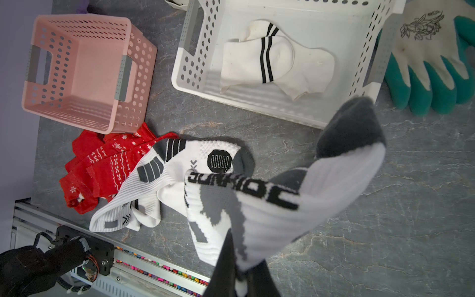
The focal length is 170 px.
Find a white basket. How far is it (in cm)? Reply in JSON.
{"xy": [339, 26], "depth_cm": 28.3}
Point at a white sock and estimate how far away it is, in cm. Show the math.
Position in the image: (258, 61)
Endpoints: (221, 68), (293, 51)
Size in pixels = √((293 − 221)² + (68 − 51)²) = 74 px
True size ≈ 13.4 cm
Distance = focal length × true size ÷ size in pixels = 170 × 13.4 ÷ 74 = 30.8 cm
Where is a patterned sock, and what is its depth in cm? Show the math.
Position in the image: (175, 156)
Endpoints: (91, 220), (229, 143)
Size in pixels = √((229 − 91)² + (220 − 143)²) = 158 px
True size ≈ 29.5 cm
Distance = focal length × true size ÷ size in pixels = 170 × 29.5 ÷ 158 = 31.7 cm
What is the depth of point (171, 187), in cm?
36.0
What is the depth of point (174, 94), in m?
0.373
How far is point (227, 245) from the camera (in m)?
0.079
